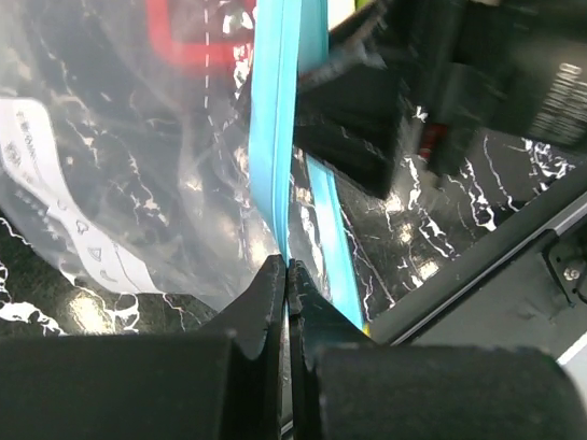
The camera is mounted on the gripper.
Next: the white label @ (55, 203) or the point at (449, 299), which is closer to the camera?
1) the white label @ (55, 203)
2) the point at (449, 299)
1) the white label @ (55, 203)
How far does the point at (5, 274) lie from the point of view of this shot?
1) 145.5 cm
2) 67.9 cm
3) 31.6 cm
3) 31.6 cm
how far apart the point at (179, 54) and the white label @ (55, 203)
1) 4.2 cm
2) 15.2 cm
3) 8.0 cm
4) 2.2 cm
2) 15.2 cm
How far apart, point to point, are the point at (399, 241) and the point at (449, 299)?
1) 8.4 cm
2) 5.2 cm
1) 8.4 cm
